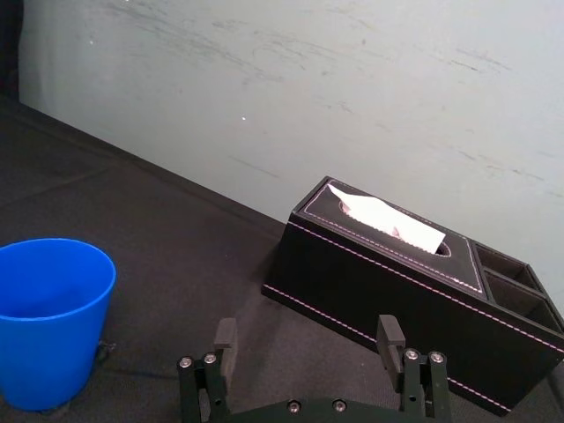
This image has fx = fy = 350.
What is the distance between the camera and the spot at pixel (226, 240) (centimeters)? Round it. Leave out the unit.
40
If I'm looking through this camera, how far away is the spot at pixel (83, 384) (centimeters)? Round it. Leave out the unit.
21
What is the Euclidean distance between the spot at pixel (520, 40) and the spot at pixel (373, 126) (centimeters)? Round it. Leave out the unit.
25
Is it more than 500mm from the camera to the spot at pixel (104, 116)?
Yes.
